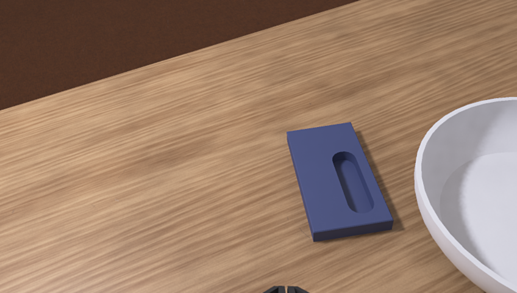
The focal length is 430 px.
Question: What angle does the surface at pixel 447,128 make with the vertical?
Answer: about 9 degrees

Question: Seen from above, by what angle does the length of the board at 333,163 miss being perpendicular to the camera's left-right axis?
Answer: about 3 degrees

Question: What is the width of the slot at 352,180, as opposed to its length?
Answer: about 1.5 cm

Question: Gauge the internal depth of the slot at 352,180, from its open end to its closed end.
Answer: about 0.8 cm

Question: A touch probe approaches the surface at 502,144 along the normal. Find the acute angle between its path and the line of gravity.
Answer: about 42 degrees

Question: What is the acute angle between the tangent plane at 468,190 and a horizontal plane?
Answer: about 0 degrees

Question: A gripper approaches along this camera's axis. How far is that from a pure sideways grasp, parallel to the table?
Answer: about 44 degrees

